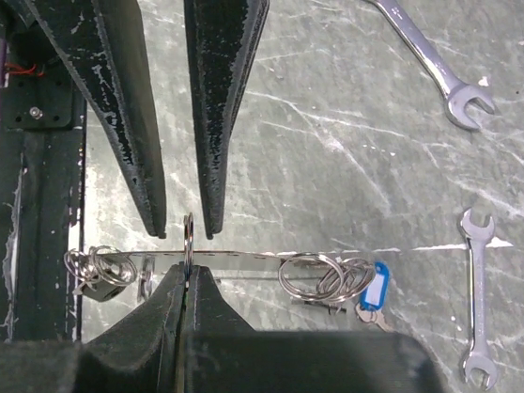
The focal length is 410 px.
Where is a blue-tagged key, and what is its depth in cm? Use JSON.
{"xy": [373, 296], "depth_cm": 39.2}
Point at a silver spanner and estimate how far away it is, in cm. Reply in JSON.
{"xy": [477, 359], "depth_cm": 38.1}
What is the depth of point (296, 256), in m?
0.403
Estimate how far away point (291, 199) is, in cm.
41.7
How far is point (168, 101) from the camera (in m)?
0.439
